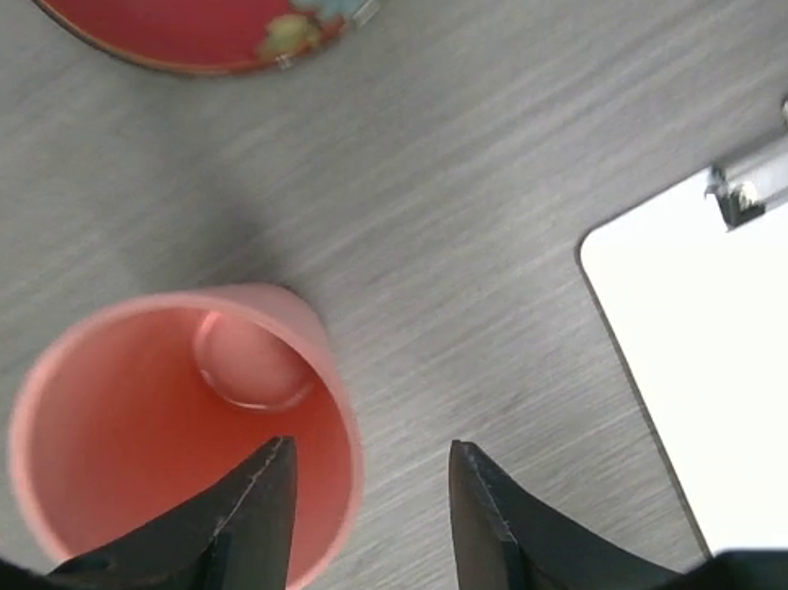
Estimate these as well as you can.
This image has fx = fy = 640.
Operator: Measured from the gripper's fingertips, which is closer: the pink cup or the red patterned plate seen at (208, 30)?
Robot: the pink cup
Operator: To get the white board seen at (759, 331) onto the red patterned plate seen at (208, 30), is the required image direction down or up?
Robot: up
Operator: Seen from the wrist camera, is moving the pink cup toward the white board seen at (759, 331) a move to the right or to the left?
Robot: right
